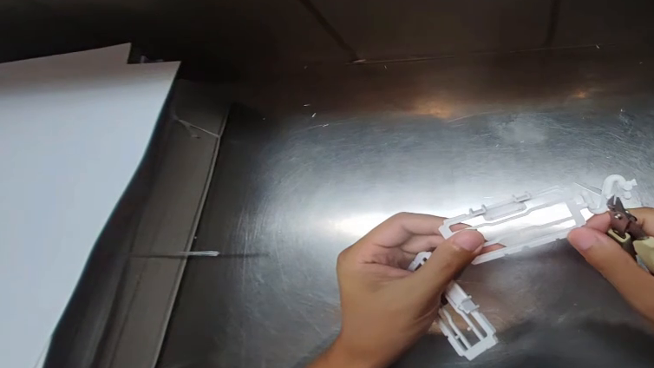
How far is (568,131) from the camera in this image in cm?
23.7

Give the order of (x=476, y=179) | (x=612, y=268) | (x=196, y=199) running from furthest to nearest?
(x=196, y=199), (x=476, y=179), (x=612, y=268)

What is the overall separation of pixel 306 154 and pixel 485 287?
0.301m

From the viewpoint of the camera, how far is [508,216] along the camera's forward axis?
144 mm

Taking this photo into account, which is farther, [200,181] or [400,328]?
[200,181]

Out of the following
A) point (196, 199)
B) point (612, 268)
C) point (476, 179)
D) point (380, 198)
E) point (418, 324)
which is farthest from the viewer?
point (196, 199)

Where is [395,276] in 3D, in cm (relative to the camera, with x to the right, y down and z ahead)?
(3.7, 7.8, 18.0)

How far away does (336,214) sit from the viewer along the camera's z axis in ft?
1.186

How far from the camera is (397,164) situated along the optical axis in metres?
0.340

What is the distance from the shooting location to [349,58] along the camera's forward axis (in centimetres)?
42.4

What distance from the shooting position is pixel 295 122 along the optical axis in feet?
1.446

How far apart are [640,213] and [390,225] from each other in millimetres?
156

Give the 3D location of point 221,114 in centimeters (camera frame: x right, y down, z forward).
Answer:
(-12.3, -12.3, 50.5)

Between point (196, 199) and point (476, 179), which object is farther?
point (196, 199)

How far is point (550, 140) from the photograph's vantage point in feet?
0.808

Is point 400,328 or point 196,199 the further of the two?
point 196,199

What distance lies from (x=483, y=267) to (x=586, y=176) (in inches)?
6.87

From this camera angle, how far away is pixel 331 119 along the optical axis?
414 mm

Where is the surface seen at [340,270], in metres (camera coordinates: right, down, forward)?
(0.006, 0.072, 0.195)

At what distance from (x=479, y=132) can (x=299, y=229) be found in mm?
258

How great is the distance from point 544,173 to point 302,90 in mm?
355

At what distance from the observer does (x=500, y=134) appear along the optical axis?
0.924 ft

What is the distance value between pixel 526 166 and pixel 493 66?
7.30 inches
